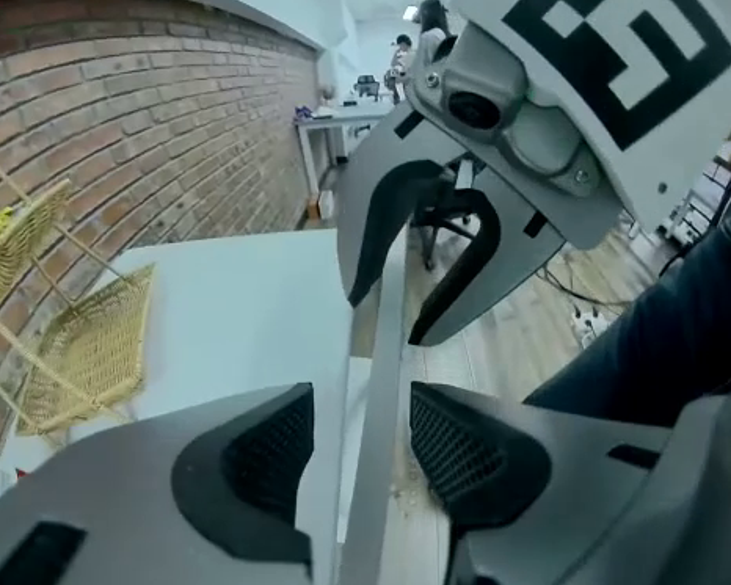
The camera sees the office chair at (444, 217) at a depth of 144 cm.
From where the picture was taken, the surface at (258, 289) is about 32 cm away.
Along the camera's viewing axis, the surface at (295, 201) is 164 cm out.
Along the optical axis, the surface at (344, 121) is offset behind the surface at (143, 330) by 126 cm.
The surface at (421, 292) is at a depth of 132 cm.
